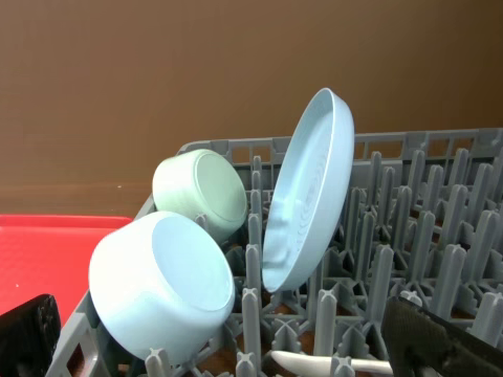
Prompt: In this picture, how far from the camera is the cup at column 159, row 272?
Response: 22.5 cm.

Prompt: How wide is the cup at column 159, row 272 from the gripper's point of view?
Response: 10.8 cm.

